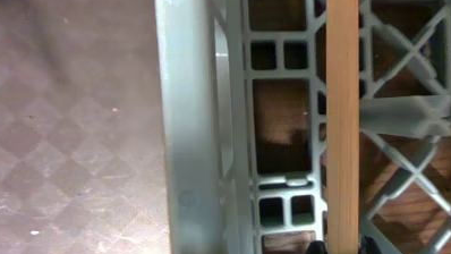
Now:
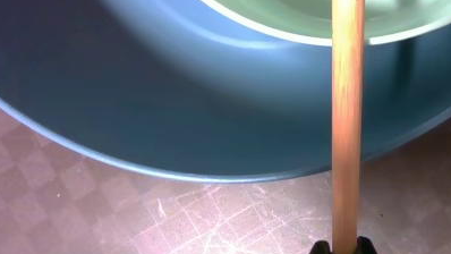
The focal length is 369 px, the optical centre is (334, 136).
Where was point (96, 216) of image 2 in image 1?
out of view
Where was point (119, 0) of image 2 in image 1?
out of view
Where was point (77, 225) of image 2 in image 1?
out of view
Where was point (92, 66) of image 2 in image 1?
out of view
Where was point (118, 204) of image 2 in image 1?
out of view
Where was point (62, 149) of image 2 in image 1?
out of view
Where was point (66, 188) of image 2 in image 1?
out of view
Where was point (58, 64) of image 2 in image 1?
out of view
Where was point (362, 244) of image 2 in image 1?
on the gripper
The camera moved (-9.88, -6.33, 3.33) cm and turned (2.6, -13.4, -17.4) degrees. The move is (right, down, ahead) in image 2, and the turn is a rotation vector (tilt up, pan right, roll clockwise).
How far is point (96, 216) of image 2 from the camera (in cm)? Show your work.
Match in image 1: out of view, so can't triangulate
Depth by eye: about 14.8 cm
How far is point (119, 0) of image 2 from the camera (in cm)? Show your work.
Match in image 1: out of view, so can't triangulate
Depth by eye: about 13.8 cm
